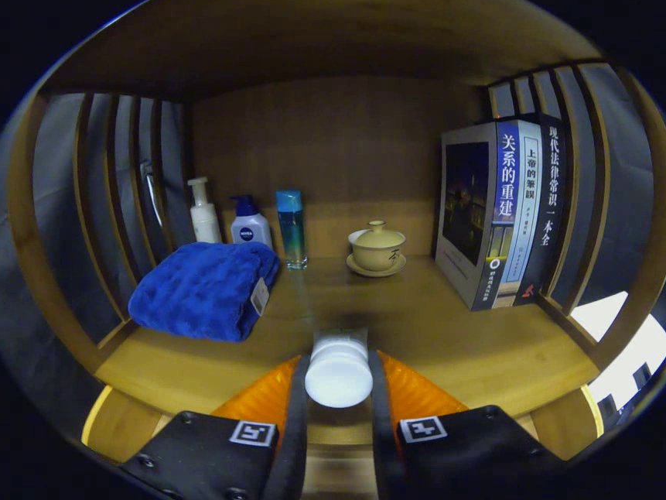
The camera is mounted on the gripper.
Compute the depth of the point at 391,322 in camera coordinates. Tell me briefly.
Maybe 276 mm.
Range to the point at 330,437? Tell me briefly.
That's 138 mm.
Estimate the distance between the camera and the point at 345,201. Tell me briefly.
Its depth is about 430 mm.
